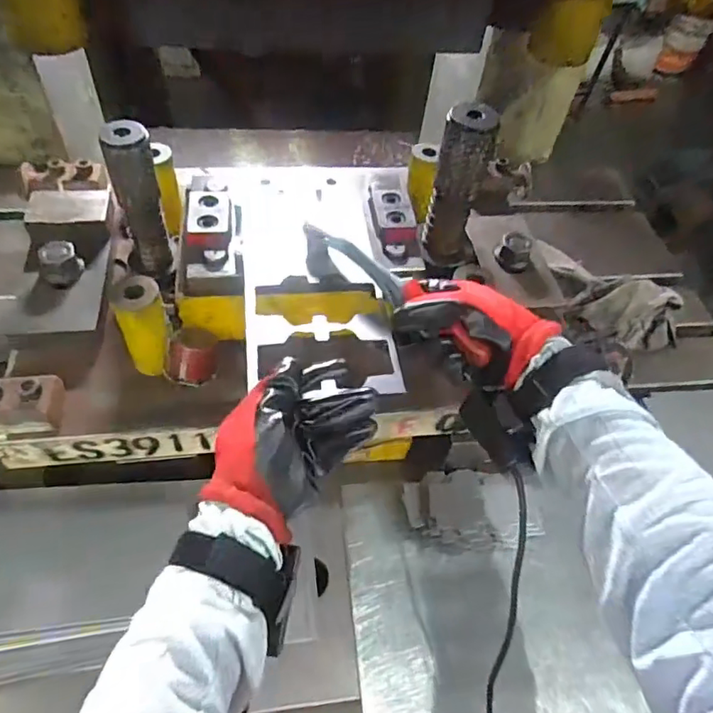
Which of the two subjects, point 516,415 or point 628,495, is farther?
point 516,415

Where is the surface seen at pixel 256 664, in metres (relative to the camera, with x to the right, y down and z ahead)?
(-0.058, 0.178, 0.327)

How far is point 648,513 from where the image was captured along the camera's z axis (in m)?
0.33

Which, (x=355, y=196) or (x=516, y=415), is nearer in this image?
(x=516, y=415)

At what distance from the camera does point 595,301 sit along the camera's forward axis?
77.1 centimetres

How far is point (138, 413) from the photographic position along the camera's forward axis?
21.07 inches

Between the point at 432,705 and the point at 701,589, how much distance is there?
12.02 inches

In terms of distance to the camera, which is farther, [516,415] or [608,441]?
[516,415]

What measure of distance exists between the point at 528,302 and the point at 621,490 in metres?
0.34

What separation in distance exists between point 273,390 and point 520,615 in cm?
35.6

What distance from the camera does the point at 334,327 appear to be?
1.549ft

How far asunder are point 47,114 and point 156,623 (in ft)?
2.73

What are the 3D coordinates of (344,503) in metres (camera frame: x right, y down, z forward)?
(-0.013, 0.160, 0.613)

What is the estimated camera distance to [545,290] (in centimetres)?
64.0

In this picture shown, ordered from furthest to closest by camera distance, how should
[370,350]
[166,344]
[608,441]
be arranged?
[166,344]
[370,350]
[608,441]

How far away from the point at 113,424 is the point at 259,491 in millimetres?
238

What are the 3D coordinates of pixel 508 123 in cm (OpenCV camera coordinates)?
(25.7, -39.3, 95.1)

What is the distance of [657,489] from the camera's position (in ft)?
1.08

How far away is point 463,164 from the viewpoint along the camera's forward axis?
1.678 feet

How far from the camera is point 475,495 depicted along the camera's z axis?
606 mm

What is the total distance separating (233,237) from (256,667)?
36.7 cm

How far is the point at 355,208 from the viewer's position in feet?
1.91

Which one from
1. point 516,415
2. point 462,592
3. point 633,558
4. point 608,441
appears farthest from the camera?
point 462,592
